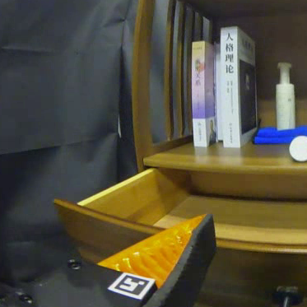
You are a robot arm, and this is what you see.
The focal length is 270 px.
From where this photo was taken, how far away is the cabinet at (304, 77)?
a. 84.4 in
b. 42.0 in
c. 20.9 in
c

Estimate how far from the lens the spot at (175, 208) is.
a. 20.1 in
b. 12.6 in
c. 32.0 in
a

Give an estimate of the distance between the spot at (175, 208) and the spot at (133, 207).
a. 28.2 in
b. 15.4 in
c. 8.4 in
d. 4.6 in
d

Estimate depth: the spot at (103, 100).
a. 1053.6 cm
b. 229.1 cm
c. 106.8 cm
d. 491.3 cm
c

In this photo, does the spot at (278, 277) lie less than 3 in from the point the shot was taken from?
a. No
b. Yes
a

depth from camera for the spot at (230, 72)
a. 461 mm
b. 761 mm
a

